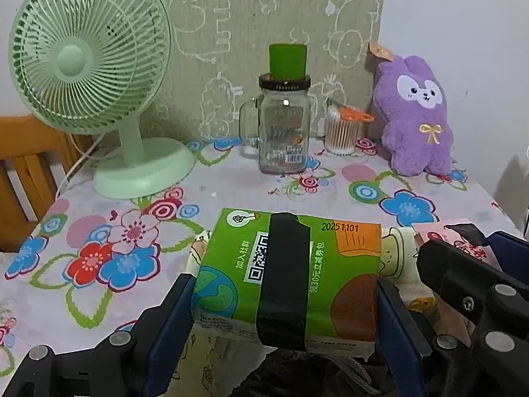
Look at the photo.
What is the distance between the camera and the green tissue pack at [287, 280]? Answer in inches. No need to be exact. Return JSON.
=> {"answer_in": 4}
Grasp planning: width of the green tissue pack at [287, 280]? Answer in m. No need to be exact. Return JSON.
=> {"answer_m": 0.07}
